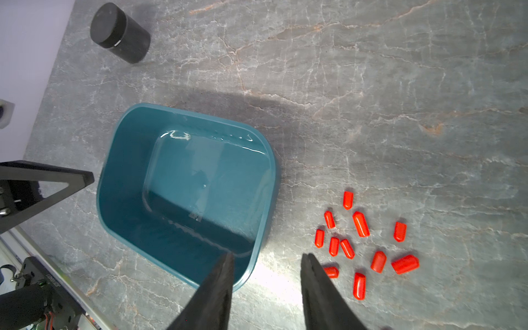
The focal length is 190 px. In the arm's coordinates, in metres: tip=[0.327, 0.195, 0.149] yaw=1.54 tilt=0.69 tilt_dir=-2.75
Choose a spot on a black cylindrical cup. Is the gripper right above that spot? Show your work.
Black cylindrical cup: pixel (116, 32)
Going straight down, the gripper lands at: (302, 224)
Offset right in the picture ≈ -0.277 m
Offset up in the picture ≈ 0.268 m
Picture right, in the arm's axes = (cos(yaw), sin(yaw)) = (cos(1.54), sin(1.54)) = (0.031, 1.000)
Picture up, in the arm's axes = (-sin(yaw), cos(yaw)) = (-1.000, 0.031)
Move = offset right * picture right + offset up * picture up = -0.277 * (0.031, 1.000) + 0.268 * (-1.000, 0.031) = (-0.277, -0.269) m
New position = tip + move = (0.327, 0.195) + (-0.277, -0.269) = (0.050, -0.074) m
Length of the move = sqrt((-0.277)^2 + (-0.269)^2) = 0.386 m
Lined up (within 0.02 m)? 0.386 >= 0.02, so no
